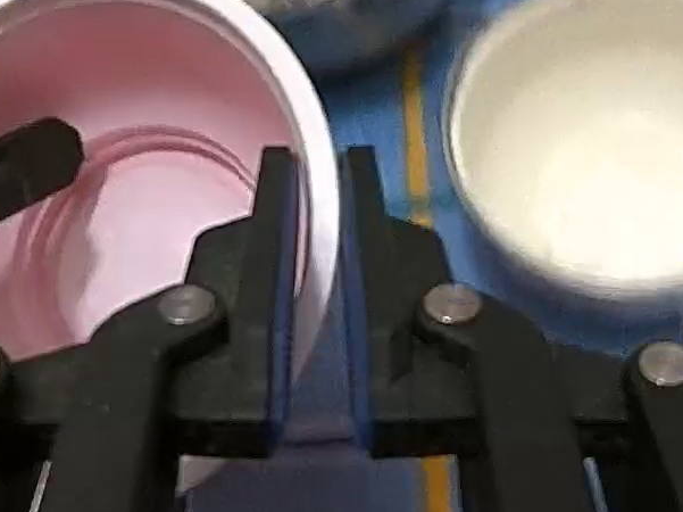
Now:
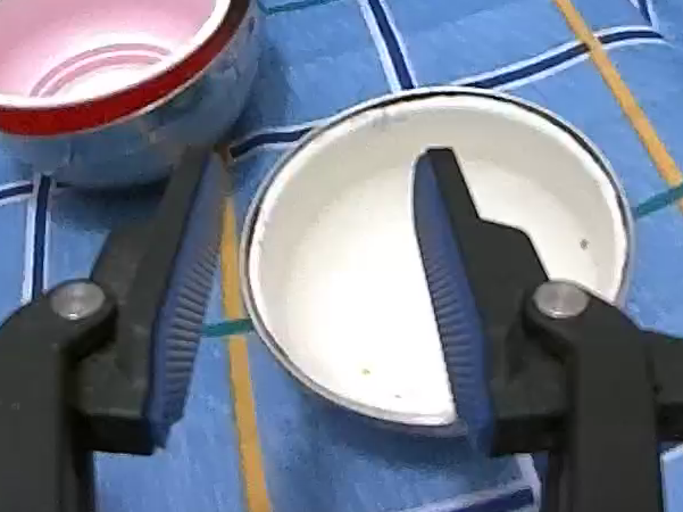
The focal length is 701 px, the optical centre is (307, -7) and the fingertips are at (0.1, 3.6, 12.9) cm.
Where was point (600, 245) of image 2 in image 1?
out of view
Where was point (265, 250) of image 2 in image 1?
[465, 127]
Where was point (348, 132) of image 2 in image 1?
[543, 16]
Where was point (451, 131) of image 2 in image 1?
[645, 15]
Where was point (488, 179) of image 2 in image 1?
[678, 65]
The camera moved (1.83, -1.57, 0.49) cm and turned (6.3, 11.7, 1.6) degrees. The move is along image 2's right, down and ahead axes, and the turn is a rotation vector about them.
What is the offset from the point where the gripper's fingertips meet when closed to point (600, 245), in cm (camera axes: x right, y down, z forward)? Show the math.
Match in image 1: out of view, so can't triangulate
Estimated depth ~ 17.7 cm
Right of the camera ~ 8.3 cm
Down from the camera ~ 7.1 cm
From the fingertips = (right, down, depth) - fingertips = (8.3, 7.1, 17.7) - (0.1, 3.6, 12.9) = (8.2, 3.5, 4.8) cm
Between the fingers? no
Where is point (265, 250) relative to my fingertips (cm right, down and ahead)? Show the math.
Match in image 1: (465, 127)
Lens distortion: too large to triangulate
Estimated depth ~ 18.5 cm
Right of the camera ~ -1.2 cm
Down from the camera ~ 7.1 cm
From the fingertips = (right, down, depth) - fingertips = (-1.2, 7.1, 18.5) - (0.1, 3.6, 12.9) = (-1.3, 3.5, 5.6) cm
Between the fingers? no
